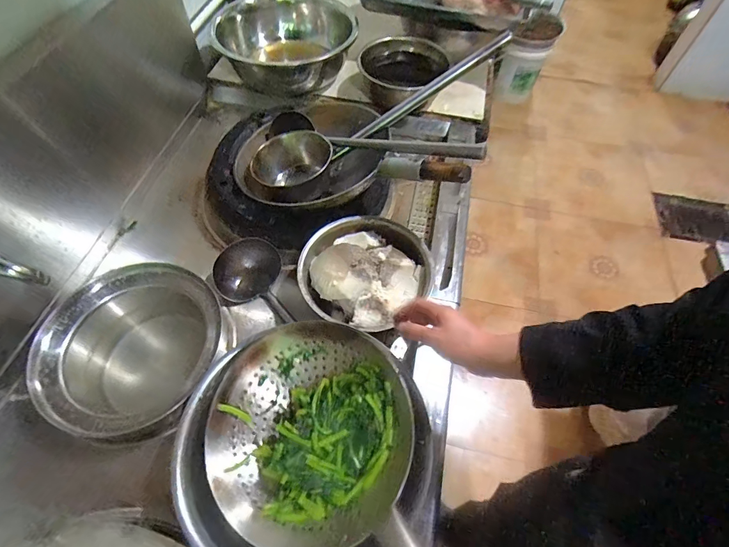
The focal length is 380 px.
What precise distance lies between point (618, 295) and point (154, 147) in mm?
1760

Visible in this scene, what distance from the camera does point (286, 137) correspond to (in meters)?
0.842

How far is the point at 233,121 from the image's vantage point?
3.546 feet

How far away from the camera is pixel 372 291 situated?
28.00 inches

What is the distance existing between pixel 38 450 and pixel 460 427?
3.754 feet

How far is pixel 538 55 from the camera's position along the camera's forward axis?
204.0 cm

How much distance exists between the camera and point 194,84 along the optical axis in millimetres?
1038

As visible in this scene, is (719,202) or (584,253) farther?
(719,202)

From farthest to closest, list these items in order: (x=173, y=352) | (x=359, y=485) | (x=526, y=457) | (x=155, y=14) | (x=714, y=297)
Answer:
(x=526, y=457) → (x=155, y=14) → (x=173, y=352) → (x=359, y=485) → (x=714, y=297)

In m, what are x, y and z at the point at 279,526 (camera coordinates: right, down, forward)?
(-0.105, 0.312, 0.473)

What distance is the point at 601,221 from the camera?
1840mm

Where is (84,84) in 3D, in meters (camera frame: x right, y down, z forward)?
(-0.724, -0.489, 0.991)

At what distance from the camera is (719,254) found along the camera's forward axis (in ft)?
2.778

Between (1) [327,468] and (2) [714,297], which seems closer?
(2) [714,297]

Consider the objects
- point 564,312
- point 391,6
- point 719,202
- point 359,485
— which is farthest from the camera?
point 719,202

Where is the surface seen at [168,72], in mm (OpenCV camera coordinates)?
(-516, -529, 1011)

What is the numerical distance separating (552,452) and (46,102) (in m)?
1.790

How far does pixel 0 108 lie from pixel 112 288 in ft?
2.163

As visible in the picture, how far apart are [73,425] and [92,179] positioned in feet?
2.713

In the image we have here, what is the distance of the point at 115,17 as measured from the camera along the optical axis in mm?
904

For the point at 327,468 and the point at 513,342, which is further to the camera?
the point at 327,468

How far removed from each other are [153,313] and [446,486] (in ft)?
3.531

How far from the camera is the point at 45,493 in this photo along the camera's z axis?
605mm
